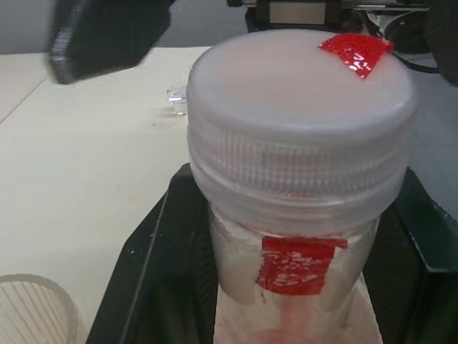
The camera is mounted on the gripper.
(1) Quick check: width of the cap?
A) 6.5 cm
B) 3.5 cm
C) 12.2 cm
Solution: B
